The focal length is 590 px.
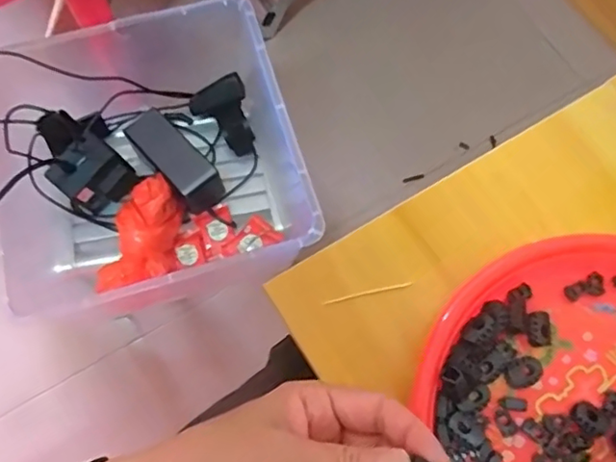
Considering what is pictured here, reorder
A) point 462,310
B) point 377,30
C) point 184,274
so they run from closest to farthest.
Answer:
point 462,310
point 184,274
point 377,30

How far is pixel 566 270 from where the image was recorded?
38.9 centimetres

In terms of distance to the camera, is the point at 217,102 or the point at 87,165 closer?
the point at 87,165

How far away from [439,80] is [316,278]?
1000 millimetres

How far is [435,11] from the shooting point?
3.996 ft

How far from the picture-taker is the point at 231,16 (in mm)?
676

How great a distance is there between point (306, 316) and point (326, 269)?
0.107 ft

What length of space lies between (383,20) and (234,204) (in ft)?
2.145

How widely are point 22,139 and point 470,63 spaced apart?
959 mm

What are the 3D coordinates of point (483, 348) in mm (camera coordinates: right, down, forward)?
(108, 72, 363)

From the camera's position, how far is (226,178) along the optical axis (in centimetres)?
74.0

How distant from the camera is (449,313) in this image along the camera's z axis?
358 mm

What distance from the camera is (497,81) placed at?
4.221 ft

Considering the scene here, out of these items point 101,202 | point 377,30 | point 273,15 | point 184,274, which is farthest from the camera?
point 377,30

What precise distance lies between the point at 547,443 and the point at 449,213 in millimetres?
152

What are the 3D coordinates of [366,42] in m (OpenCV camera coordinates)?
(0.119, -0.383, 1.207)

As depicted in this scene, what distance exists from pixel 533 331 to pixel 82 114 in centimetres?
57.1

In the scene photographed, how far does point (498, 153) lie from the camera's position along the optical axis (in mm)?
421

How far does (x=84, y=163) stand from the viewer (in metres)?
0.642

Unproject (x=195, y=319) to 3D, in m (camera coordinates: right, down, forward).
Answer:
(-0.172, 0.135, 0.911)

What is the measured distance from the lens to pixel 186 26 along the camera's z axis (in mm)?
672

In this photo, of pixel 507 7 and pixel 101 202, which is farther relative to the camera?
pixel 507 7

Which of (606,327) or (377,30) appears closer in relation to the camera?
(606,327)
